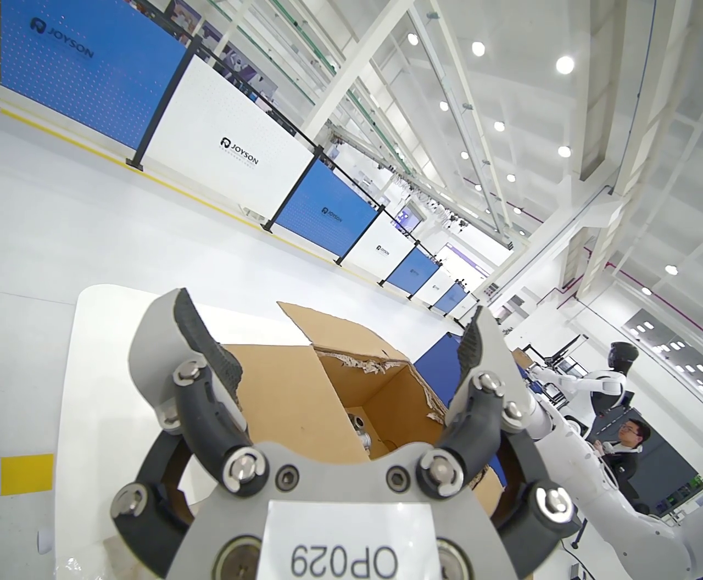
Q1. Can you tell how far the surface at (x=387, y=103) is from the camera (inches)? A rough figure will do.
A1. 295

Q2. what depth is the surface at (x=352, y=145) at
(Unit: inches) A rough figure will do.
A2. 340

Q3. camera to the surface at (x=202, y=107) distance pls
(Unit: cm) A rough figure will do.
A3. 215

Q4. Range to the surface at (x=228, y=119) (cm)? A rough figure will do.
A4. 229

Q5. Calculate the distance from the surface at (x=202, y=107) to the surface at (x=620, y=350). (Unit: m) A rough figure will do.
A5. 3.94

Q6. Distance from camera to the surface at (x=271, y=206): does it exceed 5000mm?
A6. no

